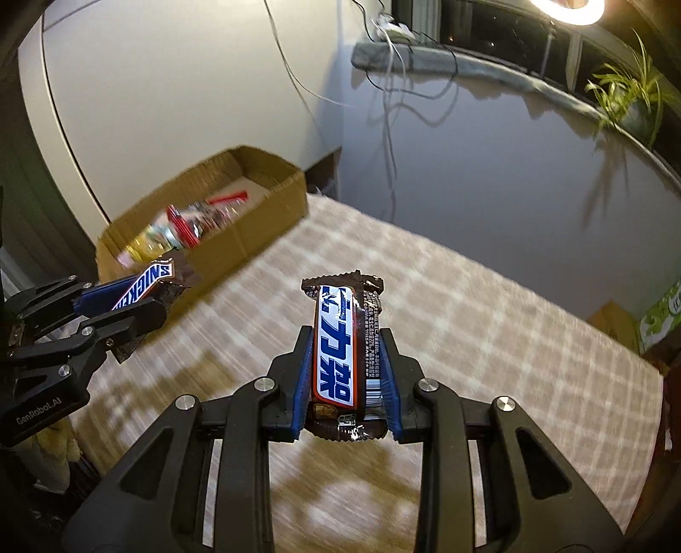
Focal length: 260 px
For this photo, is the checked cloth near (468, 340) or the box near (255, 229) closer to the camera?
The checked cloth.
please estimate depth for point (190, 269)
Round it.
14 cm.
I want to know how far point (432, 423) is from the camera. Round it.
6 cm.
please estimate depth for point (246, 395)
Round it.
7 cm.
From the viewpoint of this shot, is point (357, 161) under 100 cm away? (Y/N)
Y.
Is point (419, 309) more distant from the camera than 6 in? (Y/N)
Y.
